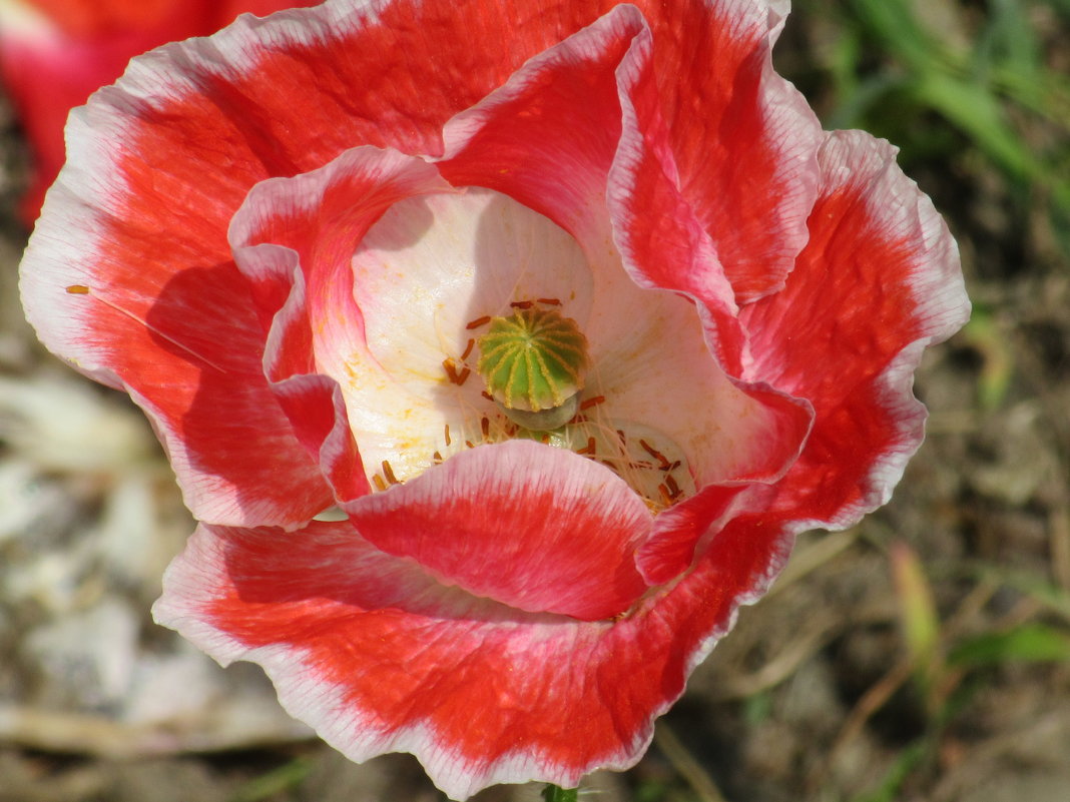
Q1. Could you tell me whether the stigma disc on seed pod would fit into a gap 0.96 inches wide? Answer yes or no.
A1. Yes.

